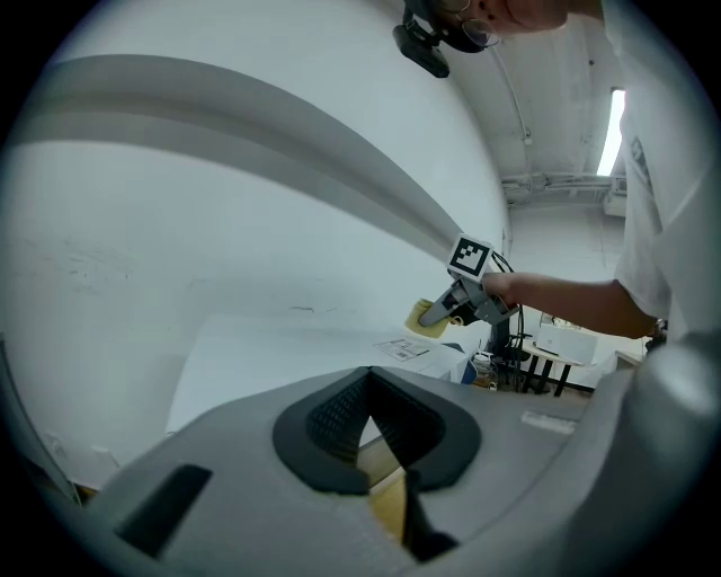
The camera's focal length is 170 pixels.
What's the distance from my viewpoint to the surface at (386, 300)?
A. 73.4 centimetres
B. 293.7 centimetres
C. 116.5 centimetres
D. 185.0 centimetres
A
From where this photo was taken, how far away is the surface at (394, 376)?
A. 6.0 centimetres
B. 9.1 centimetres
B
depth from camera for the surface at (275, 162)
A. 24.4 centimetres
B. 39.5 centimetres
B
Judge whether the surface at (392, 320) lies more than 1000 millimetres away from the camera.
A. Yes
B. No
B
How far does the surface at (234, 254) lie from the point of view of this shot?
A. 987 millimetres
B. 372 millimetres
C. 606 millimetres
B
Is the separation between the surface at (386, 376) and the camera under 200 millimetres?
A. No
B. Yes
B
